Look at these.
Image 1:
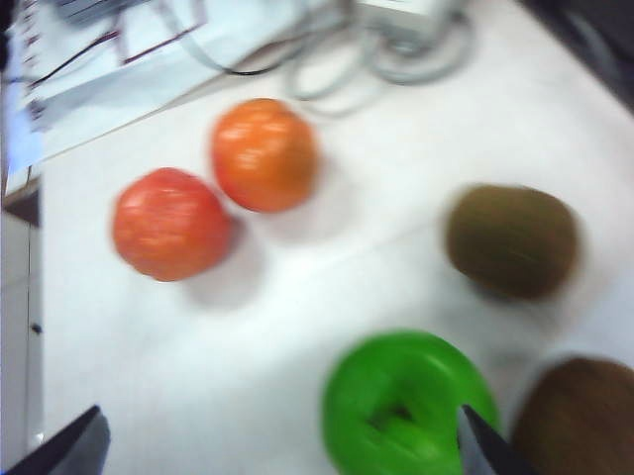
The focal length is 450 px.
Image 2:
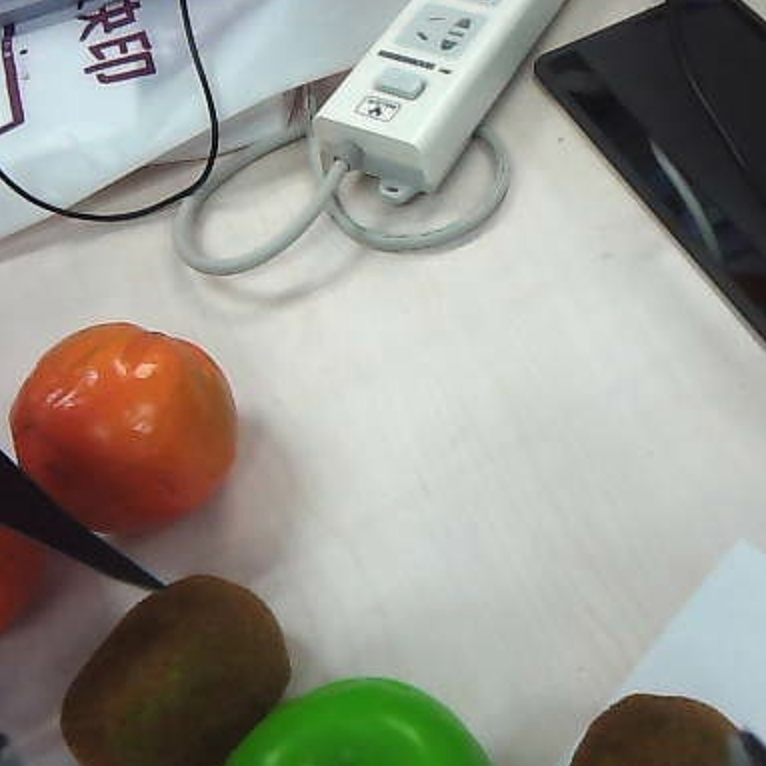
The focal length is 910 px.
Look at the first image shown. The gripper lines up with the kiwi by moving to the right.
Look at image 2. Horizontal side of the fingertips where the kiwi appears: left
